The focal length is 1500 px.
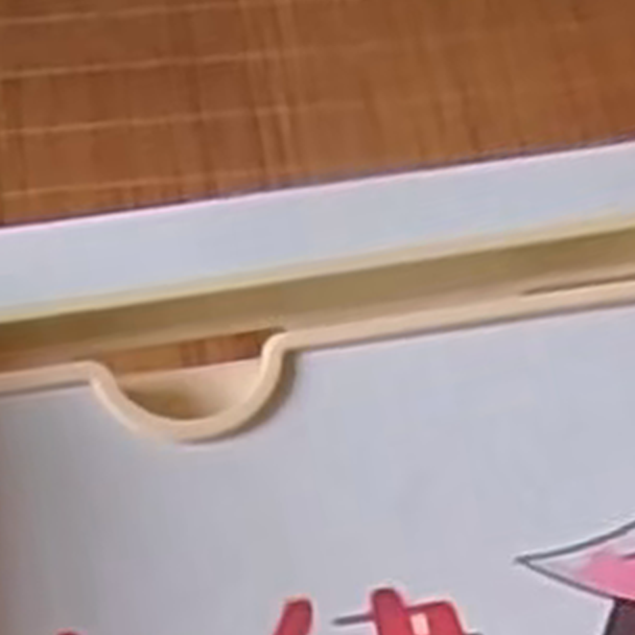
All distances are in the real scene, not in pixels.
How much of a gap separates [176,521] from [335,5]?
4.133ft

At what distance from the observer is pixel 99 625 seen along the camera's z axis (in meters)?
0.310

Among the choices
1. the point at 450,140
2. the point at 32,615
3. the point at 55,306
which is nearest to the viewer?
the point at 32,615

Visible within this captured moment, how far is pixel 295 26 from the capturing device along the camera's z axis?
4.954ft

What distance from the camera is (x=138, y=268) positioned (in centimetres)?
35.7

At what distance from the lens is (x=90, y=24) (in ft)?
4.903

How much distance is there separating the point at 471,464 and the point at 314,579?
0.147 ft

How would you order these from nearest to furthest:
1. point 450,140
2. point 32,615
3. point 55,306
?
point 32,615
point 55,306
point 450,140

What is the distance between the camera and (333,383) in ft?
1.122

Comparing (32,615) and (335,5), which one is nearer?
(32,615)

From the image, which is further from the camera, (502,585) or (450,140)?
(450,140)

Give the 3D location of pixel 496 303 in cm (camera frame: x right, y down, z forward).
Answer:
(4.3, -0.3, 37.0)

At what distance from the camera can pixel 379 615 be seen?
1.035 feet

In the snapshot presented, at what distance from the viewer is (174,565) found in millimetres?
317

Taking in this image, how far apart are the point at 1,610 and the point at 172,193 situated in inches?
42.16

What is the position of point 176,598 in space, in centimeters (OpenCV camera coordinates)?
(-3.0, 5.9, 31.3)

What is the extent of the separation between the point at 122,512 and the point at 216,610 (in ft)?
0.100

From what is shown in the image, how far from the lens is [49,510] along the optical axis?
0.322 meters

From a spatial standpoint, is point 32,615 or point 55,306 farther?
point 55,306

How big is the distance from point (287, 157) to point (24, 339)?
1069 mm

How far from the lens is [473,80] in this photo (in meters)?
1.483

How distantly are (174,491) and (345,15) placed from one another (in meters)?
1.243

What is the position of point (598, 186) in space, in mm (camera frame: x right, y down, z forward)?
(68, -31, 374)
